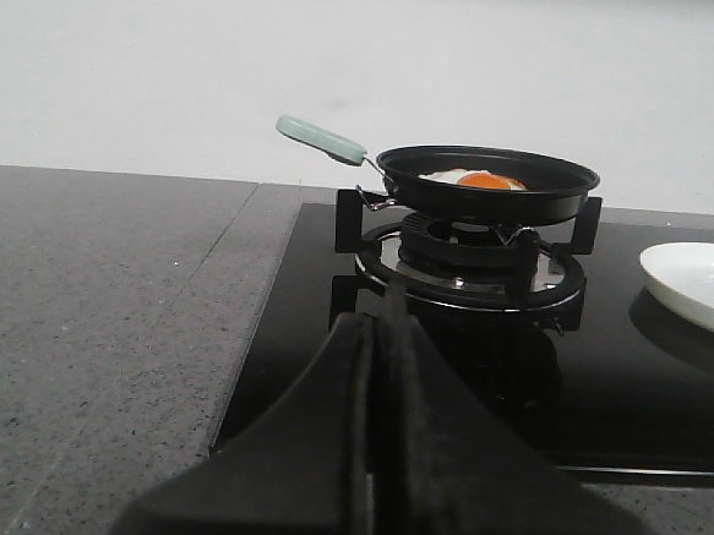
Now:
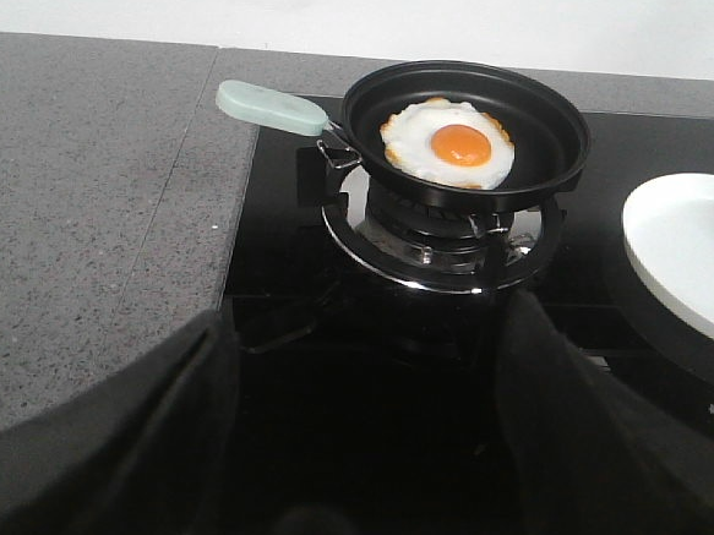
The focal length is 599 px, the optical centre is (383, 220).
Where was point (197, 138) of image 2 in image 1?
[240, 226]
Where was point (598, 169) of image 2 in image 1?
[610, 253]
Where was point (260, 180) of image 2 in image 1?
[297, 248]
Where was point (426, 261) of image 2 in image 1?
[458, 285]
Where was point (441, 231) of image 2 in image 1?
[470, 261]
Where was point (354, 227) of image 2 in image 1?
[387, 266]
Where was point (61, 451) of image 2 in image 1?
on the gripper
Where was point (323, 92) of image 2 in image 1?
hidden
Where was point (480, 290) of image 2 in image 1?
[512, 310]
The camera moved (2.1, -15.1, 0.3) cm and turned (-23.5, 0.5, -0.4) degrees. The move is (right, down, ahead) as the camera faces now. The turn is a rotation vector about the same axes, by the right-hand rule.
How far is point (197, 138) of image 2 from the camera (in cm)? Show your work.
Same point in image 1: (240, 226)
Lens distortion: small
Without the rotation = (240, 226) rotated by (23.5, -0.5, 0.4) degrees = (223, -35)
Parallax in y = -35 − 138 = -173 px
Pixels from centre = -35 − 220 = -255 px
Depth = (focal length × move down − pixels from centre × move ahead) / parallax = (599 × (-15.1) − (-255) × 0.3) / (-173) = (-9044.9 − (-76.5)) / (-173) = -8968.4 / (-173) = 51.8 cm
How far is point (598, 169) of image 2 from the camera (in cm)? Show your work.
Same point in image 1: (610, 253)
Lens distortion: small
Without the rotation = (610, 253) rotated by (23.5, -0.5, 0.4) degrees = (619, 0)
Parallax in y = 0 − 169 = -169 px
Pixels from centre = 0 − 220 = -220 px
Depth = (focal length × move down − pixels from centre × move ahead) / parallax = (599 × (-15.1) − (-220) × 0.3) / (-169) = (-9044.9 − (-66)) / (-169) = -8978.9 / (-169) = 53.1 cm
